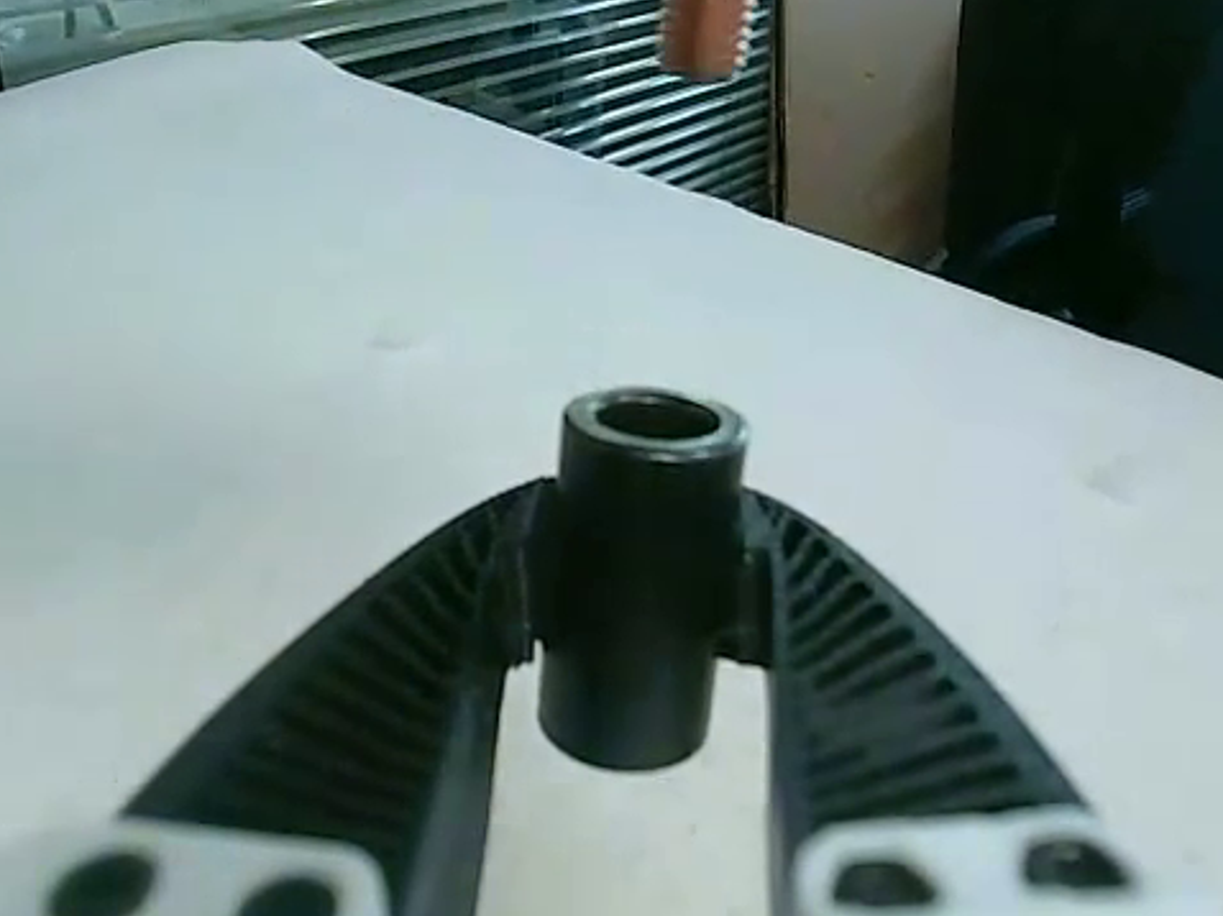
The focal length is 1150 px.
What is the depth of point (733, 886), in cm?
23.9
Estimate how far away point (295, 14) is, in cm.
102.1
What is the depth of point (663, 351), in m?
0.441
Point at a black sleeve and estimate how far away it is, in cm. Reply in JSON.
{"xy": [646, 576], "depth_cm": 11.9}
